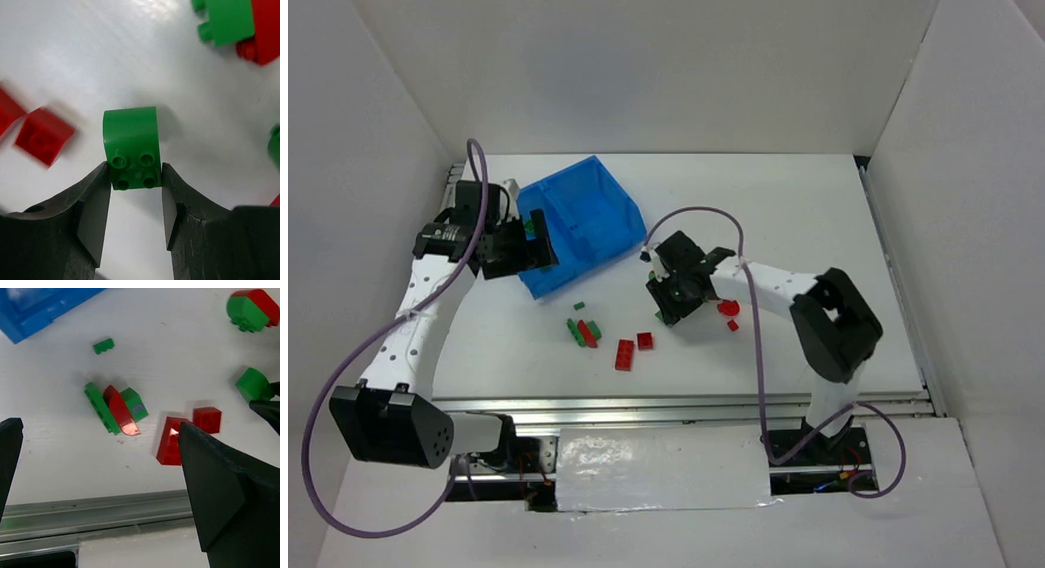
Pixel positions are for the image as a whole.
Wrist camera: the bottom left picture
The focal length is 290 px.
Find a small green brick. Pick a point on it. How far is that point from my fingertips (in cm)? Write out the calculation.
Where the fingertips would meet: at (98, 426), depth ≈ 14.9 cm
Small green brick: at (104, 346), depth ≈ 33.4 cm
Forward = object depth − fingertip depth = 33.4 − 14.9 = 18.5 cm
Right of the fingertips ≈ -0.1 cm
Down from the fingertips ≈ -7.2 cm
Straight-line distance = √(forward² + right² + down²) = √(18.5² + (-0.1)² + (-7.2)²) = 19.9 cm
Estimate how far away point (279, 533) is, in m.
0.062
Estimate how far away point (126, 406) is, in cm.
33.6
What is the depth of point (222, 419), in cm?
41.7
